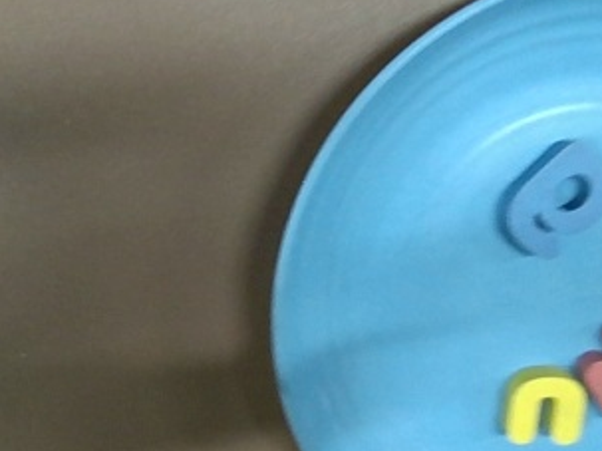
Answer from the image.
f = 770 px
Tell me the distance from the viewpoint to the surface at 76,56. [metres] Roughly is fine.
Roughly 0.22 m.
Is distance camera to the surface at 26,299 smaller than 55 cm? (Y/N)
Y
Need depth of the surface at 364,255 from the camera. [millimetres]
Estimated at 229 mm.
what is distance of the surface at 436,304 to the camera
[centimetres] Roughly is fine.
I'd estimate 24 cm.
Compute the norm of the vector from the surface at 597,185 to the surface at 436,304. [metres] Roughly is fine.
That's roughly 0.06 m.
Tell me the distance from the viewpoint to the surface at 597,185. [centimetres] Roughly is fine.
Around 22 cm.
